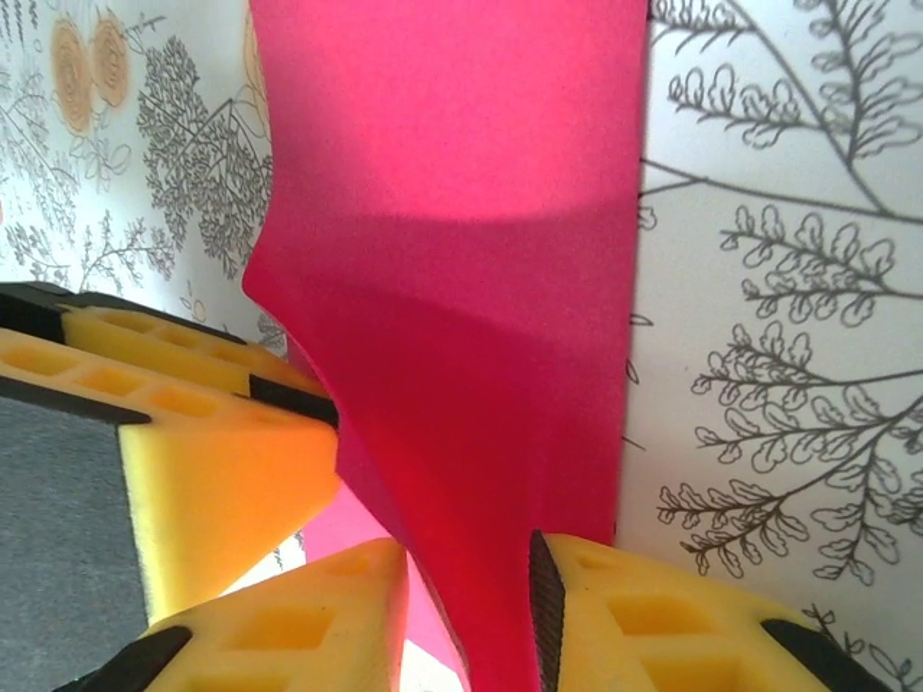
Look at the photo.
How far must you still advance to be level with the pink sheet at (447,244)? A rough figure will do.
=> About 0.03 m
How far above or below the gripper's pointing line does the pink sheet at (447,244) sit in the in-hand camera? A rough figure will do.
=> Up 0.04 m
